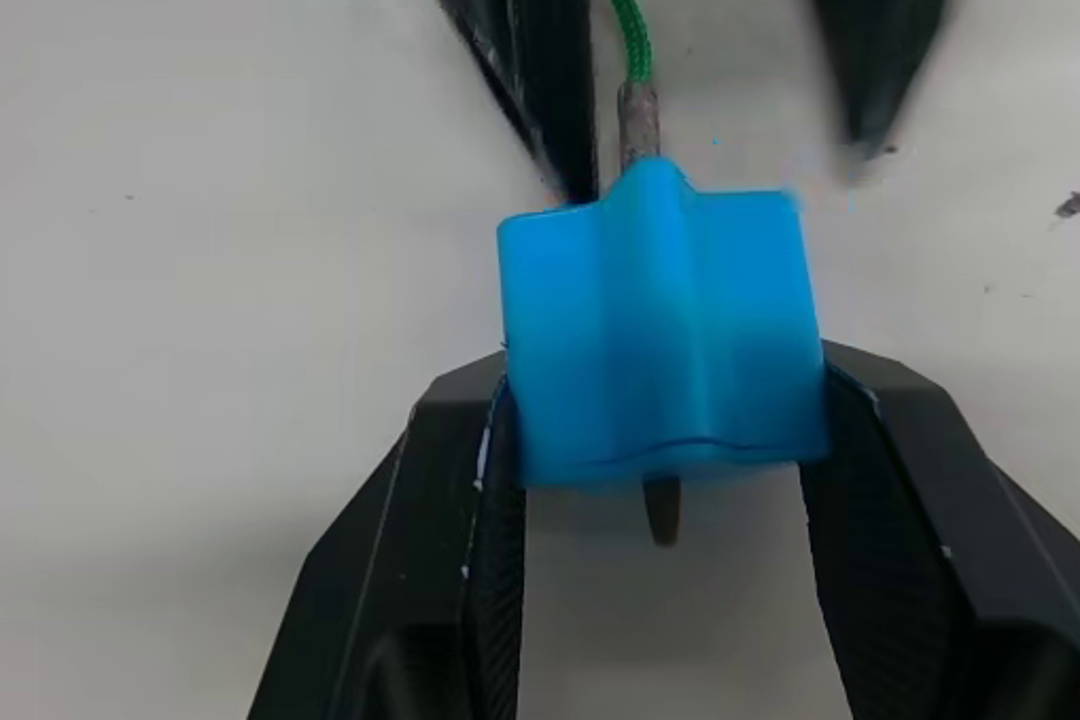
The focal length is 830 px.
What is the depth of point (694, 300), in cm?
7.9
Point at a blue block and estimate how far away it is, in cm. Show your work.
Pixel: (663, 326)
Endpoints: (640, 162), (678, 474)
Size in the image = √((678 − 640)² + (474 − 162)²) = 314 px
True size ≈ 3.1 cm
Distance from the camera = focal length × true size ÷ size in the image = 830 × 3.1 ÷ 314 = 8.2 cm
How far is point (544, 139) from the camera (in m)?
0.095
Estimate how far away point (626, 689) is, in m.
0.076
